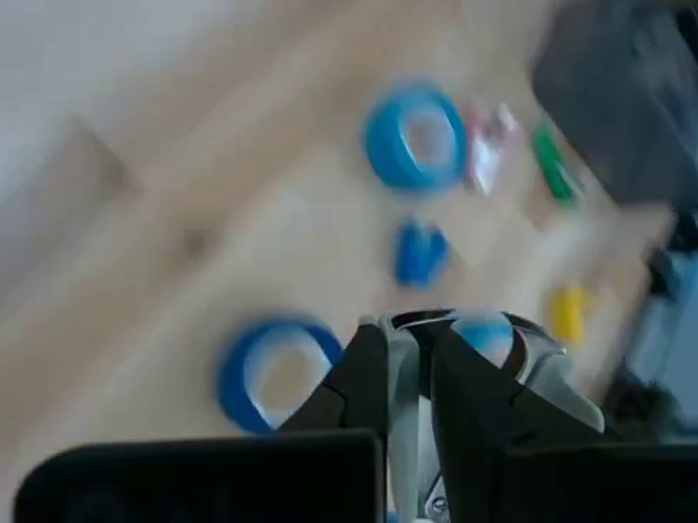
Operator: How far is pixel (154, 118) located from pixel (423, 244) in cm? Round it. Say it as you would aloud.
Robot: sixteen centimetres
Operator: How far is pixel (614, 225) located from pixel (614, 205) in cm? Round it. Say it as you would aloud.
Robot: two centimetres
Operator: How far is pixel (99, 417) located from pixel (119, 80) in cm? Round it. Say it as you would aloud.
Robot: fifteen centimetres
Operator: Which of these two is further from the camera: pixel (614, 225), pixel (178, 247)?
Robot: pixel (614, 225)
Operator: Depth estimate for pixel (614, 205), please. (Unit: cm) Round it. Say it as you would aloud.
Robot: forty-three centimetres
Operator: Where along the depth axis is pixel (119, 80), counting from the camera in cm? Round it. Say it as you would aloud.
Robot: twenty-two centimetres
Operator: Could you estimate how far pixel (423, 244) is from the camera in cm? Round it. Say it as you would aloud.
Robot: twenty-eight centimetres
